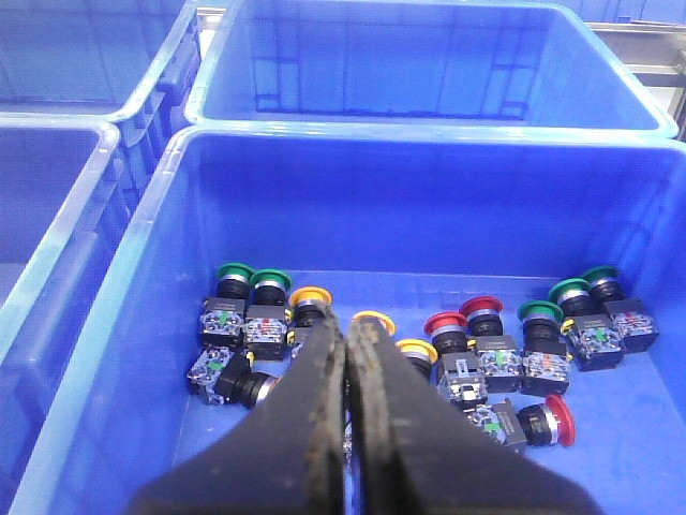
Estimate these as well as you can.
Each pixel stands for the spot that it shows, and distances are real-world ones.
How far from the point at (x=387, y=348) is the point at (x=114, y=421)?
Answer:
Roughly 235 millimetres
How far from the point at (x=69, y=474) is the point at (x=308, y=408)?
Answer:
Roughly 211 millimetres
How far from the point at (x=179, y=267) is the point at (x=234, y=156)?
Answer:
Roughly 102 millimetres
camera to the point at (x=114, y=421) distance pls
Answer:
Roughly 281 millimetres
